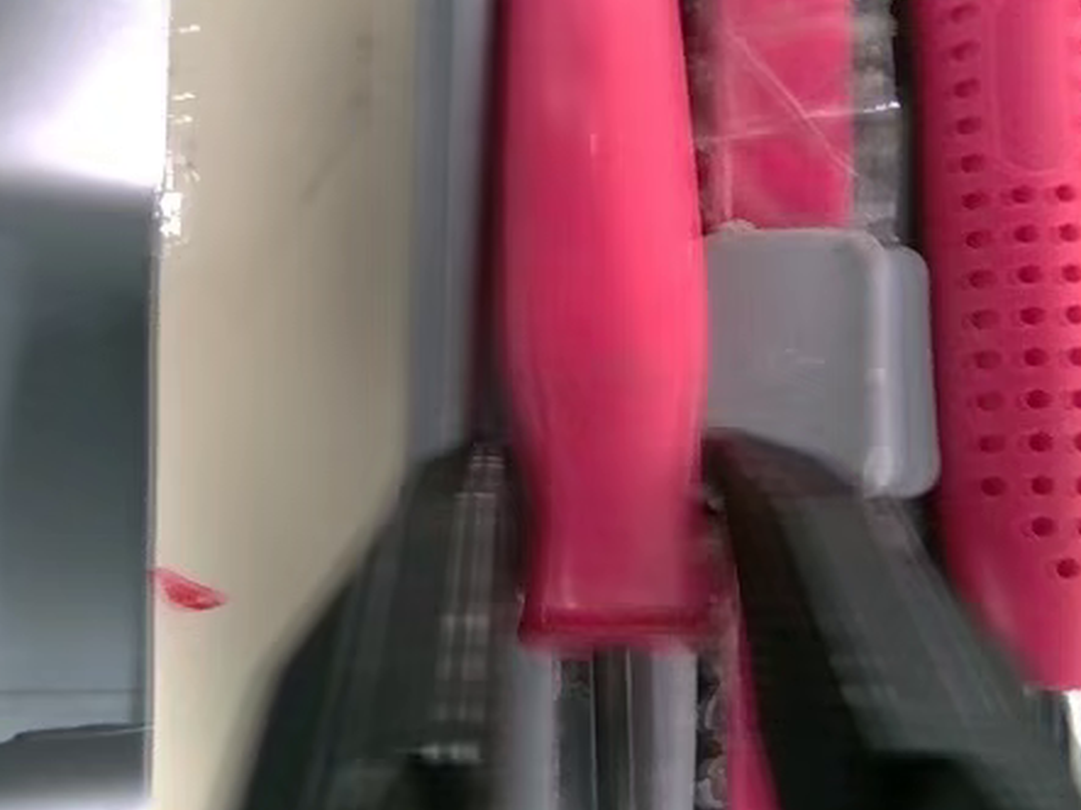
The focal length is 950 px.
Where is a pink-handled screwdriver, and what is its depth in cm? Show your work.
Pixel: (594, 240)
Opposite edges: (516, 450), (696, 450)
Apparent size = 696 - 516 = 180 px
Real size ≈ 1.8 cm
Distance from the camera = focal length × real size / apparent size = 950 × 1.8 / 180 = 9.5 cm
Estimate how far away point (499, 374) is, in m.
0.098
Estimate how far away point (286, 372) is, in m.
0.120
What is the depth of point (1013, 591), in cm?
9.6
